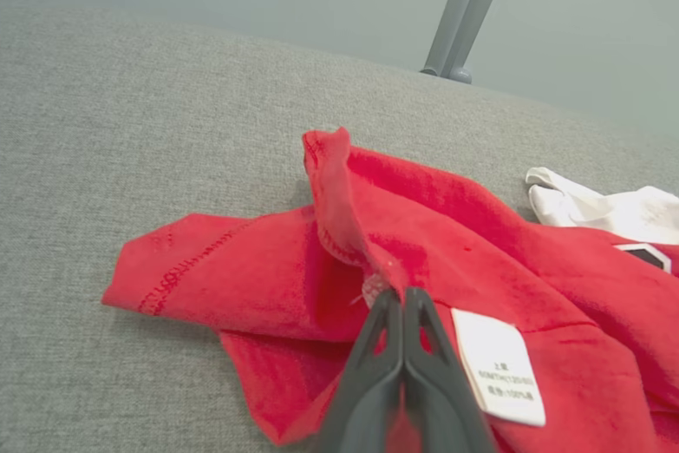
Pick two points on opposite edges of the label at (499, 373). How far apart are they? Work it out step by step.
Real span ≈ 3.2 cm
Endpoints: (481, 315), (514, 421)
Apparent span = sqrt((514 - 481)^2 + (421 - 315)^2) = 111 px
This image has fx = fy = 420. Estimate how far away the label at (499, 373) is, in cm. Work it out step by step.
Depth = focal length * real span / apparent span = 420 * 3.2 / 111 = 12.1 cm
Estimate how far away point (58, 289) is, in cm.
15.6
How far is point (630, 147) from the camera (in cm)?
38.4
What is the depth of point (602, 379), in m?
0.138
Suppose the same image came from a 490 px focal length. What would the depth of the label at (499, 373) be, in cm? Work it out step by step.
Depth = focal length * real span / apparent span = 490 * 3.2 / 111 = 14.1 cm
